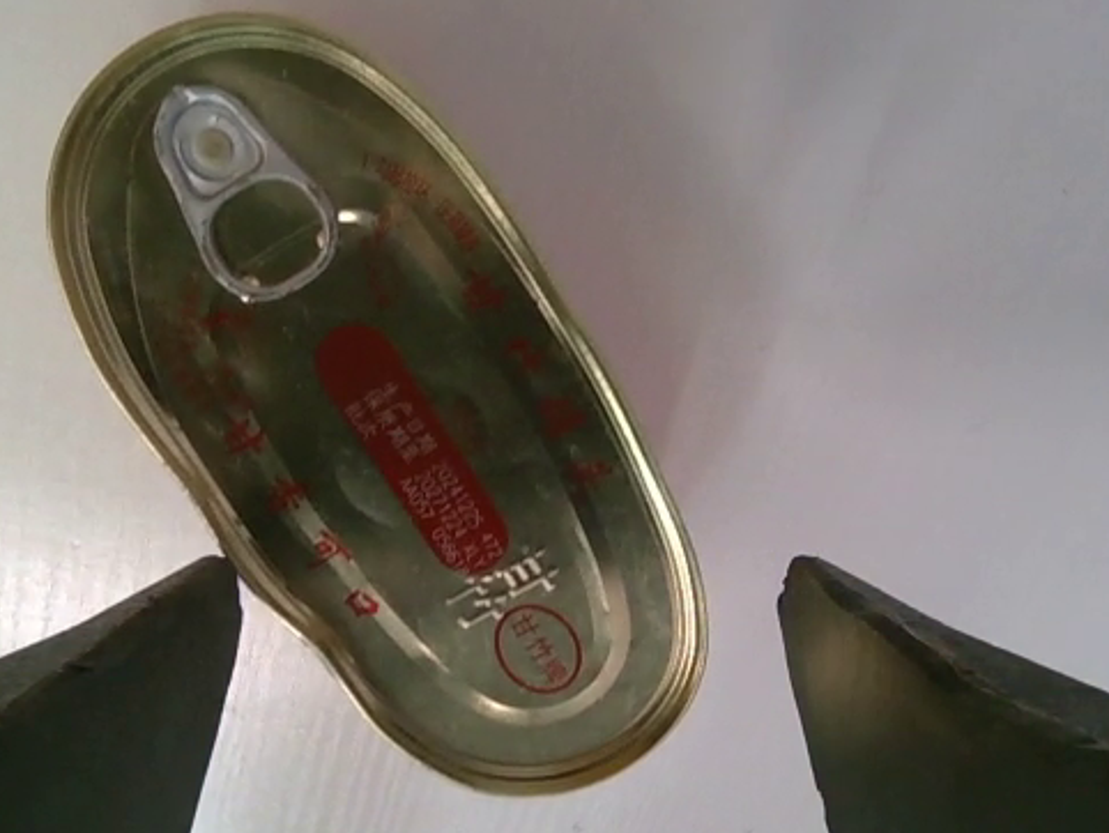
> What width must the gripper clear to close on the tin? Tell me briefly.
Roughly 7.0 cm.
> Can you estimate how long the tin is? Tell me briefly.
It comes to about 14.7 cm.
